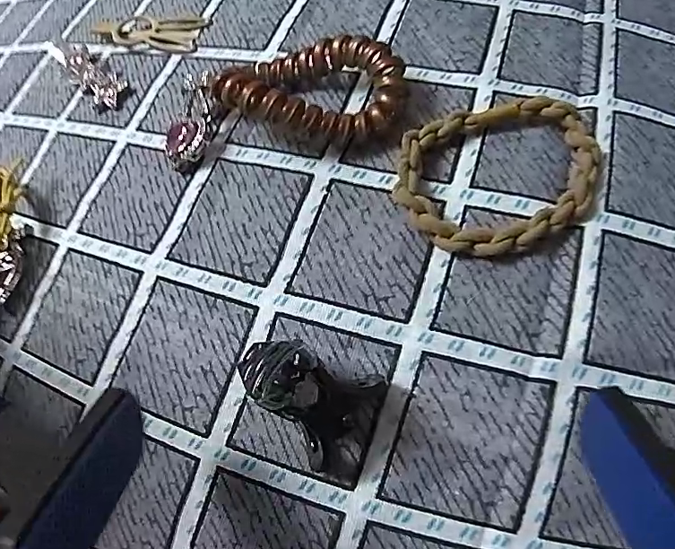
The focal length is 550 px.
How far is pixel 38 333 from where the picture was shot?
0.518 feet

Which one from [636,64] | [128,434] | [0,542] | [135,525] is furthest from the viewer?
[636,64]

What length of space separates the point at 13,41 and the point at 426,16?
8.45 inches

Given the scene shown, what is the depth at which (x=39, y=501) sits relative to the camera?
2.84 inches

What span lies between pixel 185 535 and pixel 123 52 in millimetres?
187

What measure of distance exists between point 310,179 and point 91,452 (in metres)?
0.10

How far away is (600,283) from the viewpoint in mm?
131

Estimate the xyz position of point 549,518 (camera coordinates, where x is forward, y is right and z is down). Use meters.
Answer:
(0.111, 0.048, 0.057)

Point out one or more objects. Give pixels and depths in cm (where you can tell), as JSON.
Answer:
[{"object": "pink pendant", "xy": [184, 140], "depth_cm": 17.0}, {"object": "brown bead bracelet", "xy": [321, 91]}, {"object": "braided band", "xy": [500, 175]}, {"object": "crystal hair clip", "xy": [97, 78], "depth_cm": 20.0}, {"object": "black hair clip", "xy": [303, 392], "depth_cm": 12.3}]

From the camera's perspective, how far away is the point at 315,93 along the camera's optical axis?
0.17 meters

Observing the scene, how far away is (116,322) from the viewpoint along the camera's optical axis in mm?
154

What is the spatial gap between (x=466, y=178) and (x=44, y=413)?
0.469ft

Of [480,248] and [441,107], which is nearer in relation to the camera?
[480,248]

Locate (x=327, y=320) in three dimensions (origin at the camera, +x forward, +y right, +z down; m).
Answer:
(0.142, -0.003, 0.012)

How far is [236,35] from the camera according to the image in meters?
0.20

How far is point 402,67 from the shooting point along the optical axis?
0.525 feet

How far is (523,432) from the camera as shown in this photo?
0.395 feet

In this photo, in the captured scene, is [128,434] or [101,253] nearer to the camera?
[128,434]
